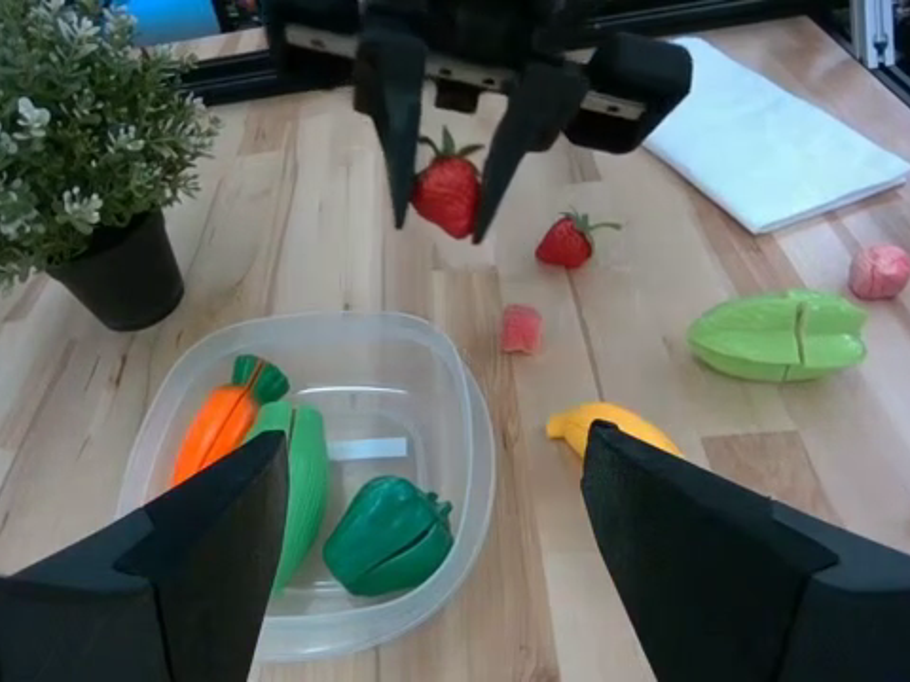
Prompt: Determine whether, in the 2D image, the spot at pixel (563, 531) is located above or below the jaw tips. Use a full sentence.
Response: In the 2D image, the spot at pixel (563, 531) is below the jaw tips.

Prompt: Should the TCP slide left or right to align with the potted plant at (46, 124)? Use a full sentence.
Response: Compared with the jaws, the potted plant is off to the left.

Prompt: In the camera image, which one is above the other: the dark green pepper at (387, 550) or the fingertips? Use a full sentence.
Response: The fingertips appear above the dark green pepper at (387, 550) in the camera image.

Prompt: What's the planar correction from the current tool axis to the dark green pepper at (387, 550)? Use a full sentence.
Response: For the TCP to aim directly at the dark green pepper at (387, 550), the required in-plane correction is 0.2 inches to the left and 4.4 inches down.

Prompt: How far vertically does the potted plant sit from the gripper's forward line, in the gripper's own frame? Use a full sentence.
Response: Measured in the wrist cam image, the potted plant's vertical distance from the end effector's aim line is 2.2 inches up.

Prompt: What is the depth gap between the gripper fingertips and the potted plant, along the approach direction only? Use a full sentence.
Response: The fingertips would draw even with the potted plant after a forward move of 8.5 inches.

